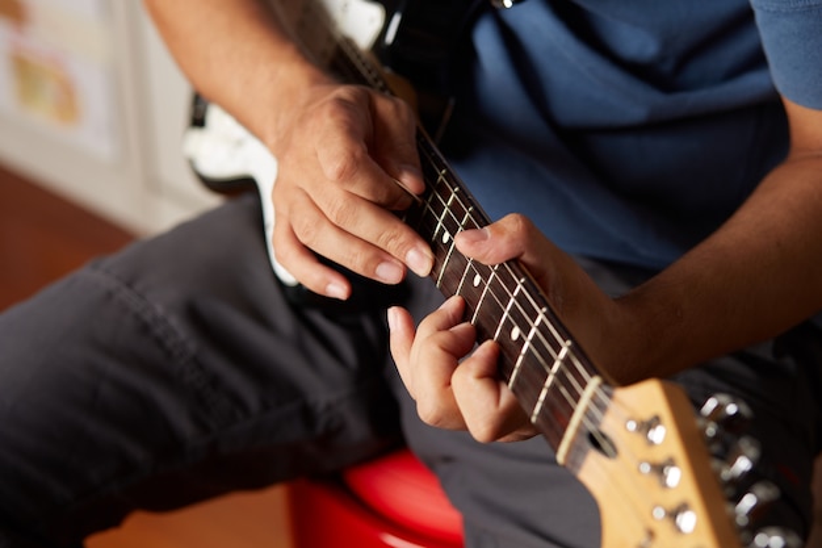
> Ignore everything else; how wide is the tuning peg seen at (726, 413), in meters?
Close to 0.022 m.
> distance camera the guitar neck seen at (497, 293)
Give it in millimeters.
It's 921 mm away.
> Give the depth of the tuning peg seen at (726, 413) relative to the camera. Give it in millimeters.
I'd estimate 803 mm.
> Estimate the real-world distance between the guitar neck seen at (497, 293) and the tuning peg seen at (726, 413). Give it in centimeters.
Roughly 16.9 cm in a straight line.
